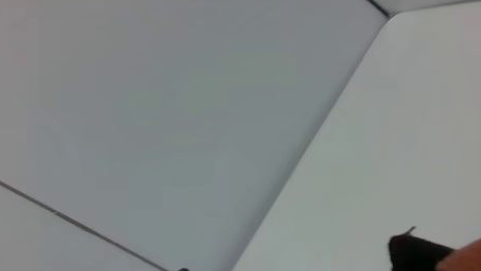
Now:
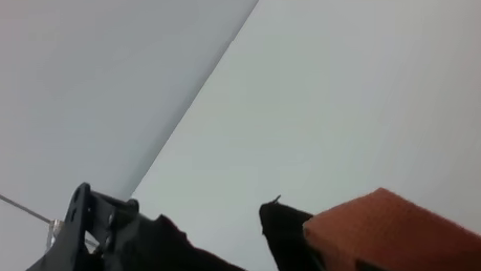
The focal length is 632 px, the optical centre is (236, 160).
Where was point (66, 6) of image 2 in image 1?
[180, 61]
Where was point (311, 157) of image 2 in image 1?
[432, 199]
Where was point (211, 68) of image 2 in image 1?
[325, 113]
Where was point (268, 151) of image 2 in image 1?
[385, 195]
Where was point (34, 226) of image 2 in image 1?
out of view
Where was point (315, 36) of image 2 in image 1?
[433, 71]
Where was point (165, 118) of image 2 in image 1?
[280, 165]
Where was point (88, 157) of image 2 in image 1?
[205, 206]
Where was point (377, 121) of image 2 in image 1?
out of view
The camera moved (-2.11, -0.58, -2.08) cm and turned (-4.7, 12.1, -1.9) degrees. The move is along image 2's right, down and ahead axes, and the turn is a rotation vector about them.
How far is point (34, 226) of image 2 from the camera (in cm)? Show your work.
In image 1: out of view, so can't triangulate
Estimated depth ≈ 74.3 cm
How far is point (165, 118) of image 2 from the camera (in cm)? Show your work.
In image 1: (280, 165)
Lens distortion: small
With the camera's turn undone = (280, 165) rotated by (4.7, -12.1, 1.9) degrees = (146, 112)
Shift in x = 146 − 165 = -19 px
Pixels from centre = 146 − 236 = -90 px
Depth = (focal length × move right − pixels from centre × move ahead) / shift = (632 × (-2.11) − (-90) × (-2.08)) / (-19) = (-1333.52 − 187.2) / (-19) = -1520.72 / (-19) = 80.0 cm
